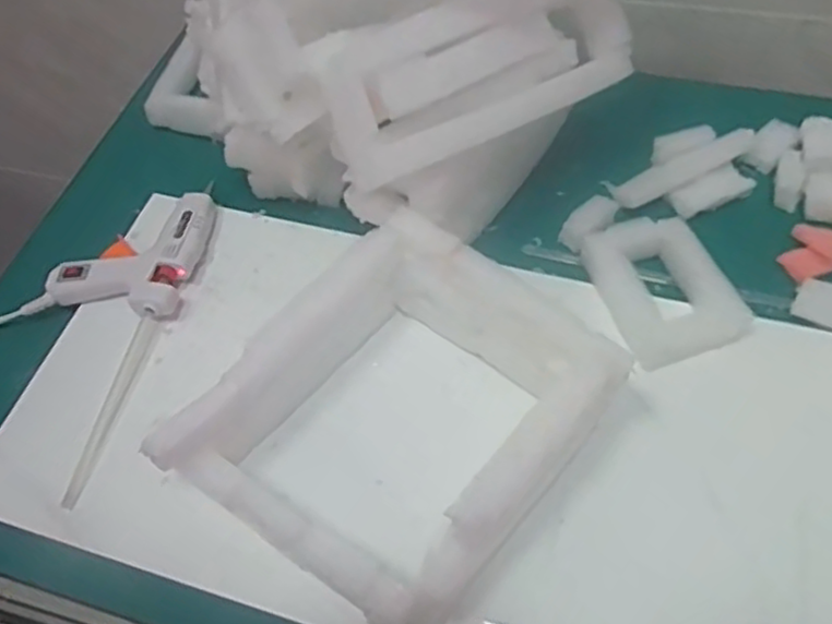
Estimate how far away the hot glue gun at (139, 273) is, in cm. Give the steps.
Endpoints: (53, 303), (216, 211)
Actual size ≈ 15.3 cm
Apparent size = sqrt((216 - 53)^2 + (303 - 211)^2) = 187 px
Focal length ≈ 750 px
Distance = focal length * actual size / apparent size = 750 * 15.3 / 187 = 61.4 cm
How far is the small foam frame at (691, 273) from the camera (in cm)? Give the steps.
Endpoints: (629, 220), (702, 353)
Actual size ≈ 11.3 cm
Apparent size = sqrt((702 - 629)^2 + (353 - 220)^2) = 152 px
Distance = focal length * actual size / apparent size = 750 * 11.3 / 152 = 55.8 cm
